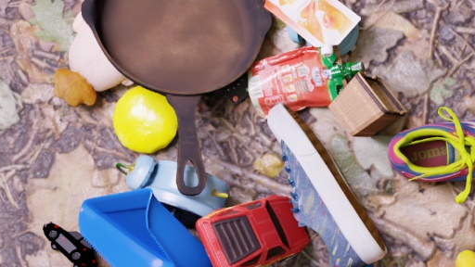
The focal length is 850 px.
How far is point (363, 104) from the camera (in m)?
1.05
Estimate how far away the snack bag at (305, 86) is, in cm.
111.7
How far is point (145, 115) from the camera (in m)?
1.13
